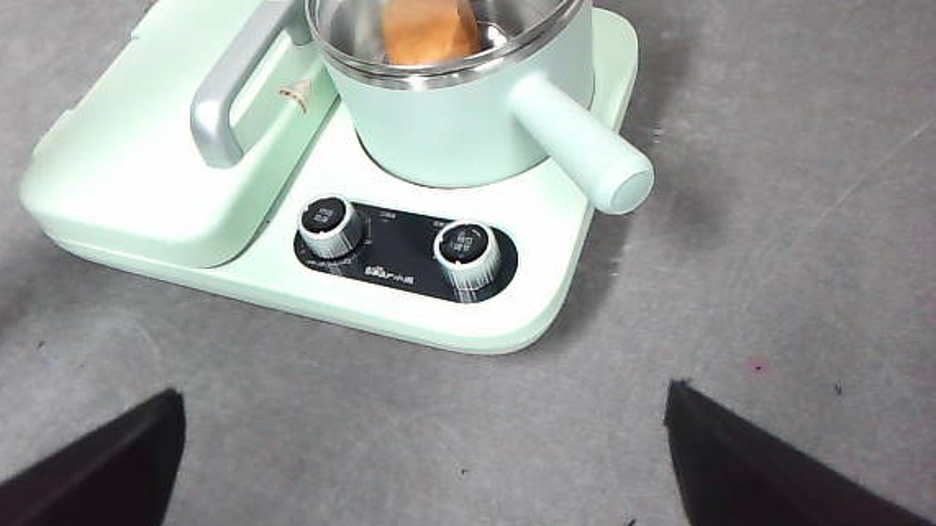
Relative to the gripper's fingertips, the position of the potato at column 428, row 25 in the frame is higher.
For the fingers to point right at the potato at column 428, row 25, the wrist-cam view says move up.
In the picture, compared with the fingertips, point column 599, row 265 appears higher.
